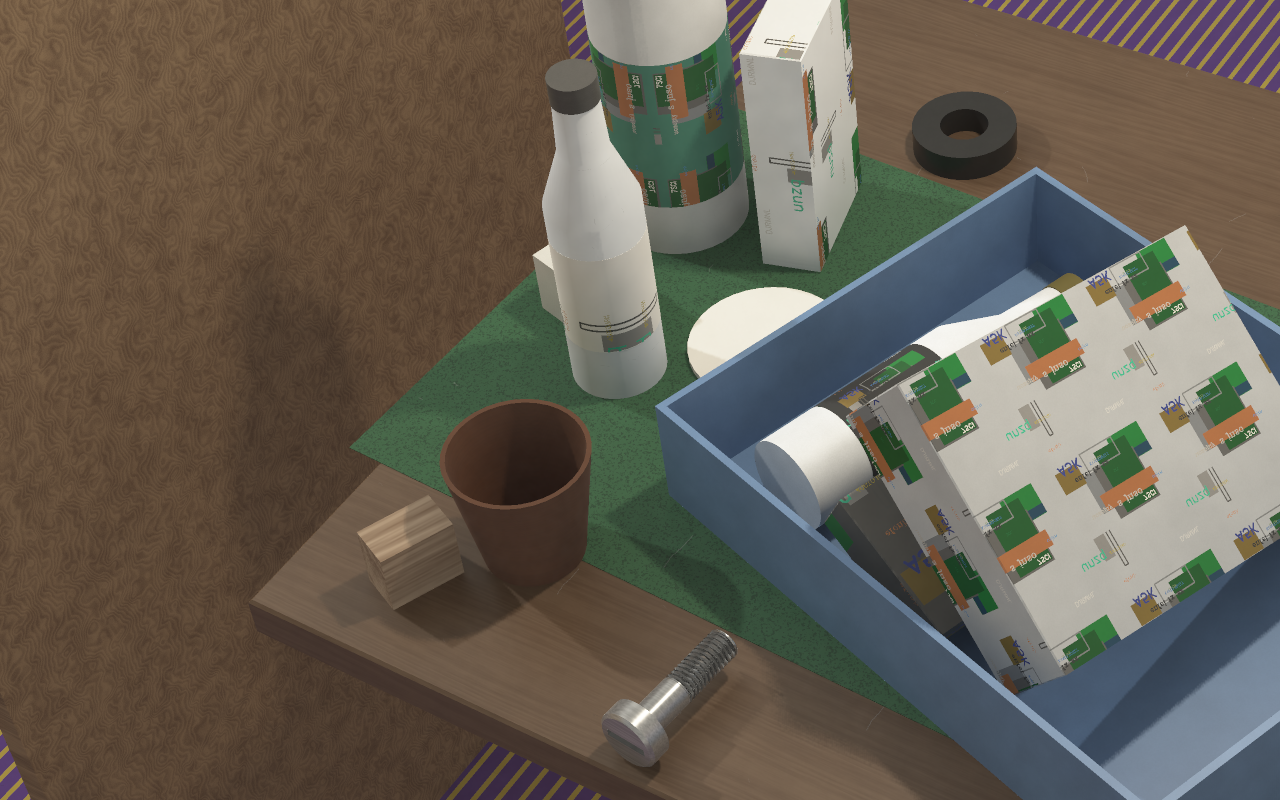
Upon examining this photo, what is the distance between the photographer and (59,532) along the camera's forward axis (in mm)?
1948

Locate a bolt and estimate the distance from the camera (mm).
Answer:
(665, 702), 1528 mm

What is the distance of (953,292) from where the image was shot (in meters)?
1.740

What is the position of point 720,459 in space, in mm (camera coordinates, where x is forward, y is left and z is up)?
(1586, -46, -34)

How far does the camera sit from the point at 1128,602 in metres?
1.472

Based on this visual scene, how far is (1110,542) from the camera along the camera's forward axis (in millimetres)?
1478

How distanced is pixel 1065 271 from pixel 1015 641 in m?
0.364

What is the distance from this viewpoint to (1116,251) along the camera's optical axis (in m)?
1.700

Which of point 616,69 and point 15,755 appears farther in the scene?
point 15,755

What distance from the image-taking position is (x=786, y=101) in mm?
1706

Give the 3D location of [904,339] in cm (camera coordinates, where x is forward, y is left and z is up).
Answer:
(173.4, -16.4, 3.7)

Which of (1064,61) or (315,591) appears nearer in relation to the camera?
(315,591)

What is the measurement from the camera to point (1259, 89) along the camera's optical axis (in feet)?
6.165

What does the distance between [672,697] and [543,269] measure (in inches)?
13.94

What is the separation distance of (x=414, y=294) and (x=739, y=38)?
3.749ft

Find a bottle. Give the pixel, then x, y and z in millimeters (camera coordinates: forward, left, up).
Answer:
[599, 245], at (1650, 24, 91)

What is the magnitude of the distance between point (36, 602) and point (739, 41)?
152.9 centimetres

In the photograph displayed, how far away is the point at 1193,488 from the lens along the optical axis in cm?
150.8

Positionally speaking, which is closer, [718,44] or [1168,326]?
[1168,326]
